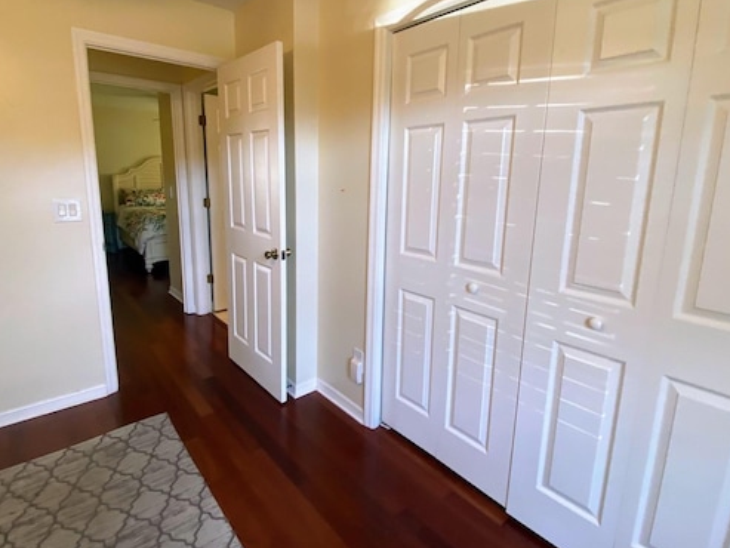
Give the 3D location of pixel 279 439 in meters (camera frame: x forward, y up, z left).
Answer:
(2.07, -0.85, 0.45)

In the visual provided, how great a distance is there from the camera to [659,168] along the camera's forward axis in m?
1.07

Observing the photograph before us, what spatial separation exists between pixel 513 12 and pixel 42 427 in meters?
2.96

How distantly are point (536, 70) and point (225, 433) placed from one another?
2178mm

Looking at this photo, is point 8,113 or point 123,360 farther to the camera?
point 123,360

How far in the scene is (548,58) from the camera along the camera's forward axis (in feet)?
4.00

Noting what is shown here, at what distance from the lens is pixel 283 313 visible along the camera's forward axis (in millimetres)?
2193

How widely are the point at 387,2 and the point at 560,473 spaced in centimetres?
201

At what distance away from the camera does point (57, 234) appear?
6.74 ft

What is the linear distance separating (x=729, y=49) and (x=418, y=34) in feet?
3.39

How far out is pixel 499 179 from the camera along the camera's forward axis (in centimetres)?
141

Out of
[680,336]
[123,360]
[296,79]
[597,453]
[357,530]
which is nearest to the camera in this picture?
[680,336]

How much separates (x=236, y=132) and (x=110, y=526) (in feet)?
6.57

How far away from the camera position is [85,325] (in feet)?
7.33

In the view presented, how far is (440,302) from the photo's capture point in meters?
1.72

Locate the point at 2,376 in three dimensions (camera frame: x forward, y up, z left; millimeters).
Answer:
(2047, -536, 1924)

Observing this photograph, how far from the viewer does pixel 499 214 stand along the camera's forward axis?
143 centimetres

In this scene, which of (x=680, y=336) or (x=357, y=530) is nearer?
(x=680, y=336)

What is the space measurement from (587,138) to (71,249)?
2.51 meters

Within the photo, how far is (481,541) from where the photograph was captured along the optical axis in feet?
5.09

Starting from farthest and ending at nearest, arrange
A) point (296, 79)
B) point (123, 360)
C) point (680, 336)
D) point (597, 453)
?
point (123, 360)
point (296, 79)
point (597, 453)
point (680, 336)

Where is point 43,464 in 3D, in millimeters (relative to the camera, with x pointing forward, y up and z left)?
(1867, -890, 1524)
